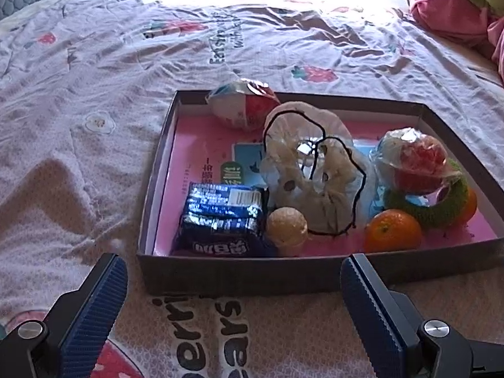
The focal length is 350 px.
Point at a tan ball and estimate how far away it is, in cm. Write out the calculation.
Location: (287, 225)
Edges: (273, 211), (301, 246)
Apparent size = √((301 - 273)² + (246 - 211)²) = 45 px
Physical size ≈ 2.9 cm
Distance = focal length × physical size / apparent size = 350 × 2.9 / 45 = 22.6 cm
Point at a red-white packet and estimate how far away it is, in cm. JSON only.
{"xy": [243, 104], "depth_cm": 33.3}
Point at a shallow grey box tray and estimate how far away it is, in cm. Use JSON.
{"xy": [464, 248], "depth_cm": 20.4}
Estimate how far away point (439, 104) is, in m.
0.46
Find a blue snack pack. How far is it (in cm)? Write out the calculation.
Location: (223, 217)
Edges: (179, 218), (263, 222)
Apparent size = √((263 - 179)² + (222 - 218)²) = 84 px
Physical size ≈ 5.4 cm
Distance = focal length × physical size / apparent size = 350 × 5.4 / 84 = 22.5 cm
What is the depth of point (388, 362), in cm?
7.1
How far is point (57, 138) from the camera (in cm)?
30.8
